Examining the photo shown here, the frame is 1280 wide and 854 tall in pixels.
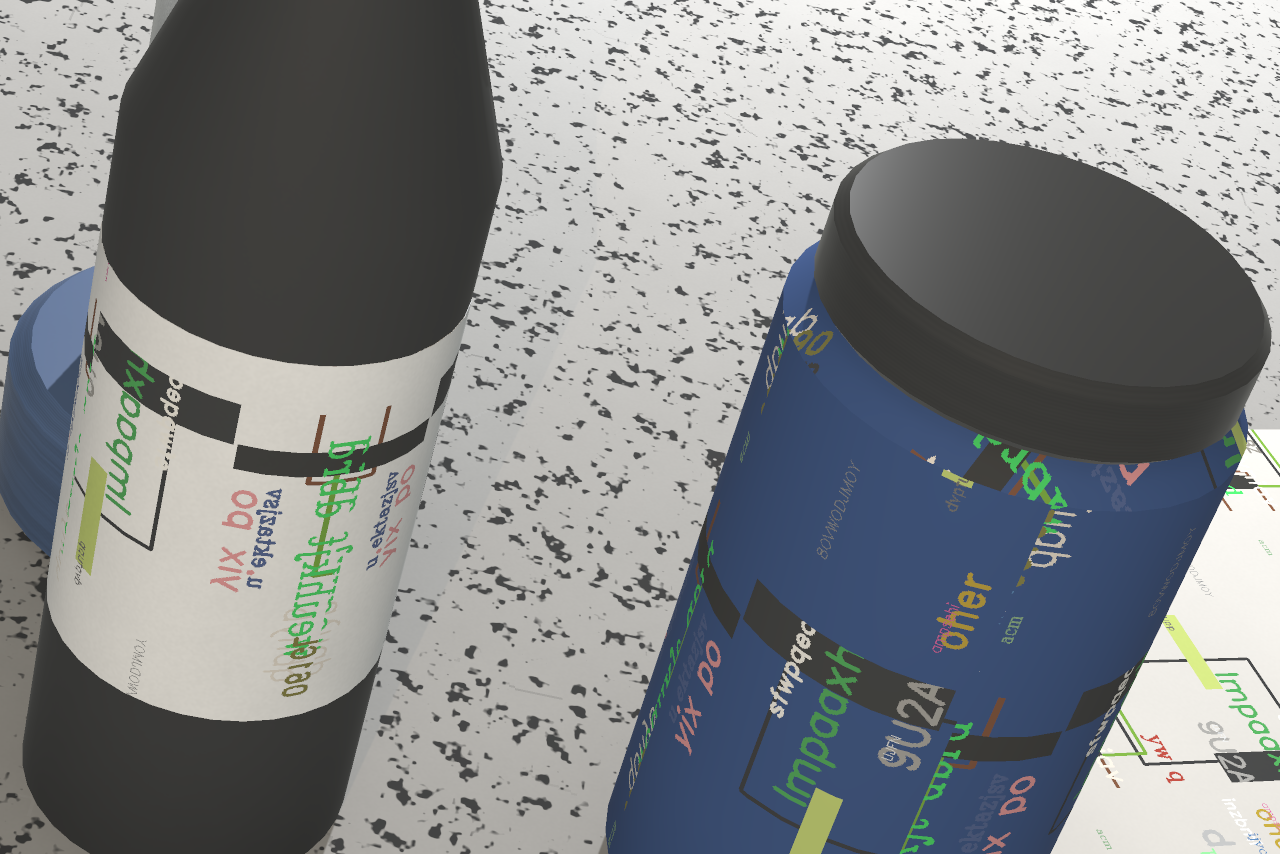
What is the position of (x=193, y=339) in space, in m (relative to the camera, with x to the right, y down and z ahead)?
(-0.068, -0.013, 0.392)

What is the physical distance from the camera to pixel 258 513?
408mm

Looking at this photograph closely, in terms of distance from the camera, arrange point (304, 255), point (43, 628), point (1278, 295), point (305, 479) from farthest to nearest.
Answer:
point (1278, 295), point (43, 628), point (305, 479), point (304, 255)

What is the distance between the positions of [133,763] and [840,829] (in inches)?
4.77

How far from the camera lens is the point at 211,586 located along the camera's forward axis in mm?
417

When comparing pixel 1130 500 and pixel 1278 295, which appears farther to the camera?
pixel 1278 295

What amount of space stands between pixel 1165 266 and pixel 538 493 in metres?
0.194

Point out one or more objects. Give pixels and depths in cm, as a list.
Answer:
- jar (946, 514): 39.5 cm

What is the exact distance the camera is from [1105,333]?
39.6 centimetres

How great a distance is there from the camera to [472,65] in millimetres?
387

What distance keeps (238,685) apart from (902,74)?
41.4 cm

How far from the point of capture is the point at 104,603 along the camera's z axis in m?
0.427

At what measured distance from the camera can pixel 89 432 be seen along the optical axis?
41.7cm

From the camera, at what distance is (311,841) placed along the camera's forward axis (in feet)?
1.540

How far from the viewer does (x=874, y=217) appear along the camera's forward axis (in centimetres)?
40.7

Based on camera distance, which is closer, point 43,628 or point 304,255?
point 304,255

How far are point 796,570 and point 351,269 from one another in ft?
0.290

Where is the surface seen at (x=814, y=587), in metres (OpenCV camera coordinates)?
(0.028, 0.026, 0.414)
